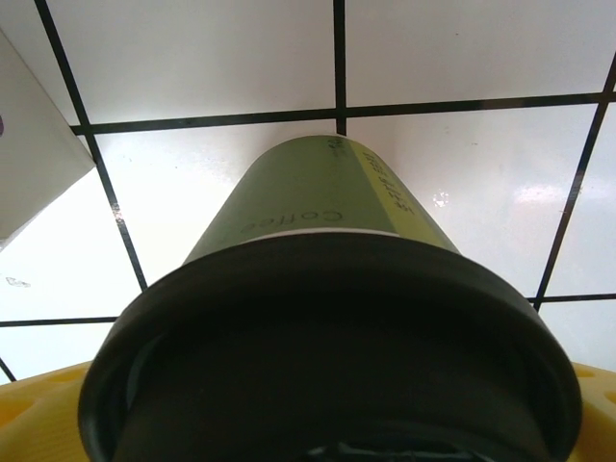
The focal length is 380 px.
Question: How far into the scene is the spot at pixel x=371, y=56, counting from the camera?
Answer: Approximately 13.5 centimetres.

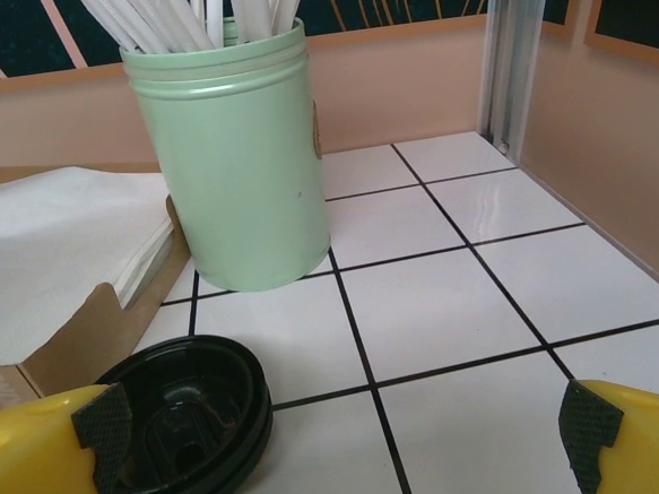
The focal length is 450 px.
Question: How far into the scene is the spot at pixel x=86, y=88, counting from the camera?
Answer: Approximately 43.8 centimetres.

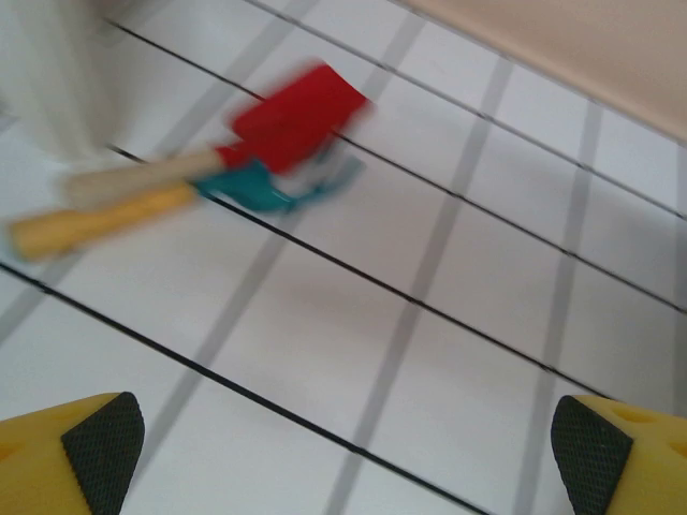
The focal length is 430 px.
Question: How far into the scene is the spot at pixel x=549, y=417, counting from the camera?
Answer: Approximately 26.6 centimetres.

